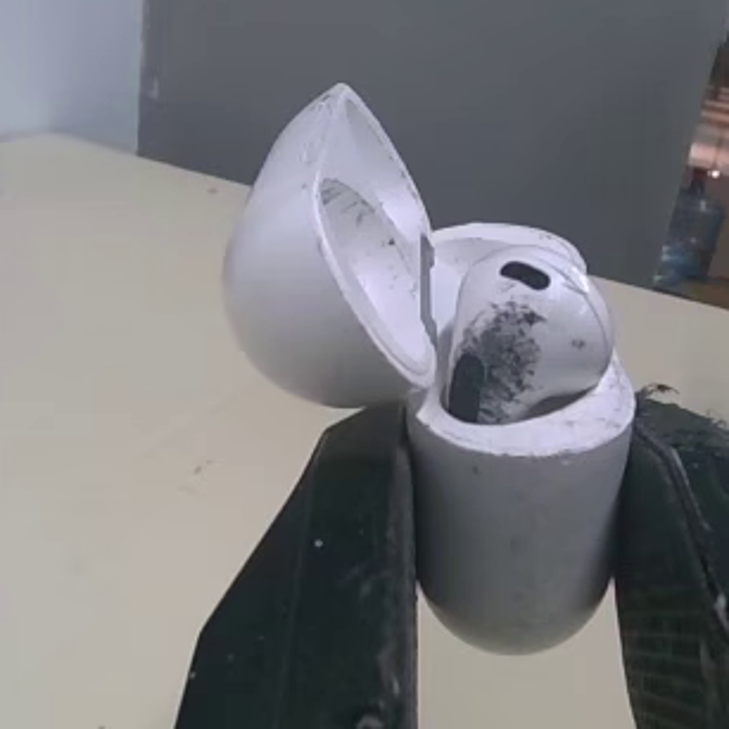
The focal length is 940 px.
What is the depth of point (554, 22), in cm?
83.8
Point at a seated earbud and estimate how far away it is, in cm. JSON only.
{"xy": [521, 321], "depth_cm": 8.1}
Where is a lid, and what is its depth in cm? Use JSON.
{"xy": [314, 248], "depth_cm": 7.7}
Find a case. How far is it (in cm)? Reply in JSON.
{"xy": [506, 509], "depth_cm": 7.8}
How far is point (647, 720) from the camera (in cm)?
7.6
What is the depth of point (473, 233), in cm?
9.3
